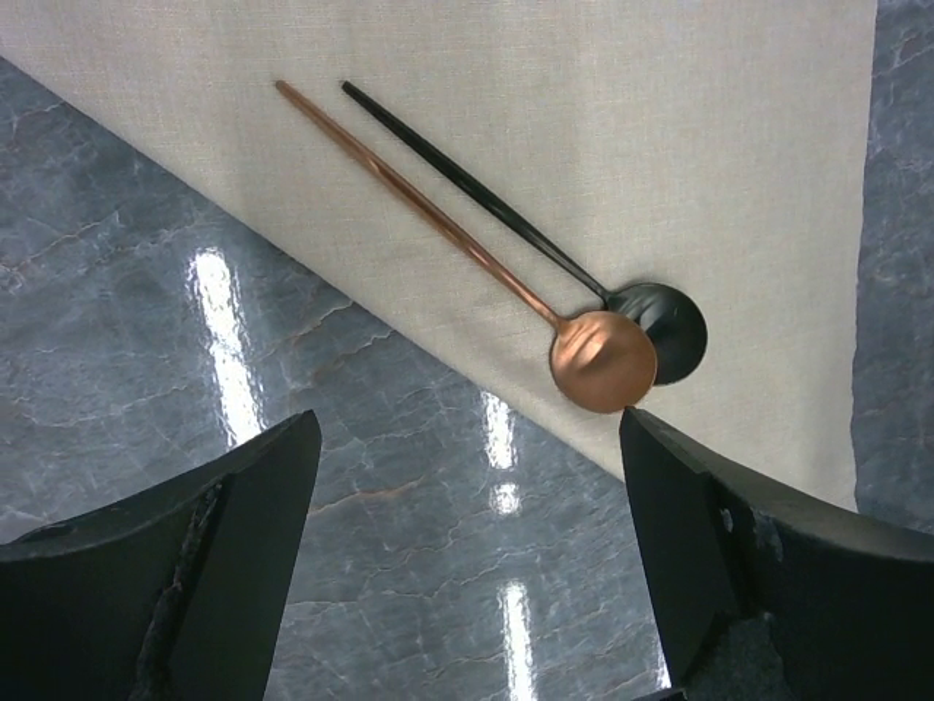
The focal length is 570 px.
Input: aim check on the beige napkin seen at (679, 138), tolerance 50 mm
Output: no
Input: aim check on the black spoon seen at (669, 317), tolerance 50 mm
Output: no
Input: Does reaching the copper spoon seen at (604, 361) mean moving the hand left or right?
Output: Going by the photo, right.
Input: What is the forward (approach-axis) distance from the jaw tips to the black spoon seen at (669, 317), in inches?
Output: I'd say 4.3 in.
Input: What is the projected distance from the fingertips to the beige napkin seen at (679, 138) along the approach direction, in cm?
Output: 17.8 cm or so.
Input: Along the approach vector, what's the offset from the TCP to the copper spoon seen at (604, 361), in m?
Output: About 0.091 m, forward only.
